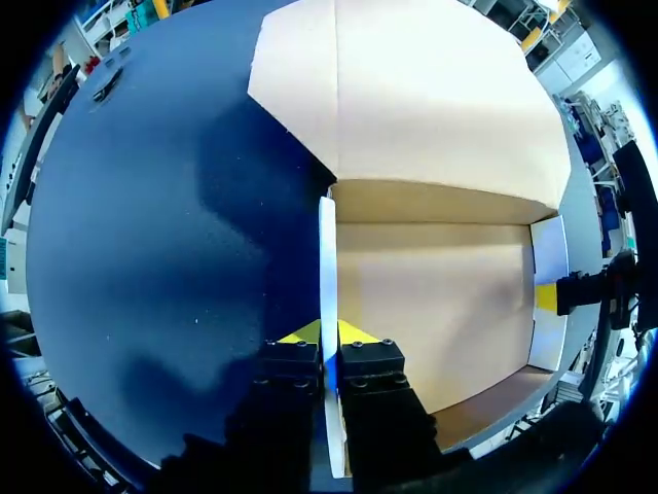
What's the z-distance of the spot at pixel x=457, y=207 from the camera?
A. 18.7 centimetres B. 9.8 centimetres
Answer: B
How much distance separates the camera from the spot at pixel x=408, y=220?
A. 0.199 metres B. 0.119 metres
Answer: B
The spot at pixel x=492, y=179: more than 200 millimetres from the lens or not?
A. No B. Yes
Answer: A
